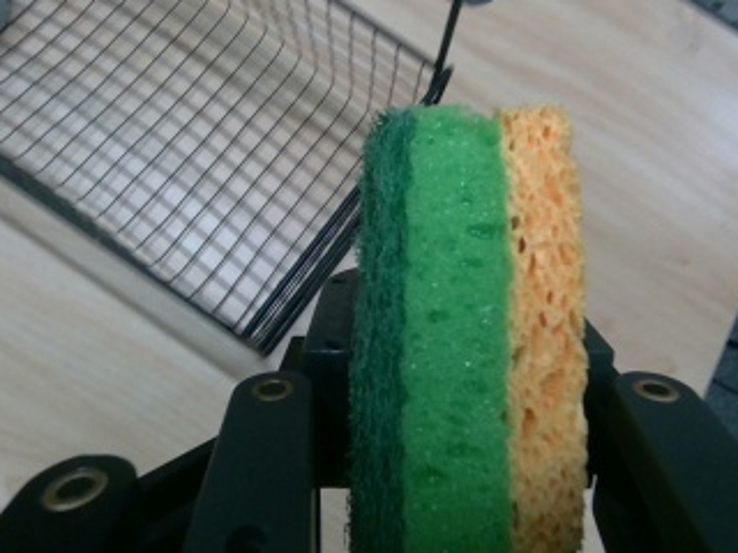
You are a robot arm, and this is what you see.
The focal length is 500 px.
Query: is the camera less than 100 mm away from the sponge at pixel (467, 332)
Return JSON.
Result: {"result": true}
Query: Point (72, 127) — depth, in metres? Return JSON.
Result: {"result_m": 0.272}
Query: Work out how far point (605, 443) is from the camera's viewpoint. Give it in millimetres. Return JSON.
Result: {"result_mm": 71}
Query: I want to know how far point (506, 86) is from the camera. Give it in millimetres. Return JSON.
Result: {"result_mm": 305}
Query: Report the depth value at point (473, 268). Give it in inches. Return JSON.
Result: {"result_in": 2.4}
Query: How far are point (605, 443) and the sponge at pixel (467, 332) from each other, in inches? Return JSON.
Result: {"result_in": 1.2}
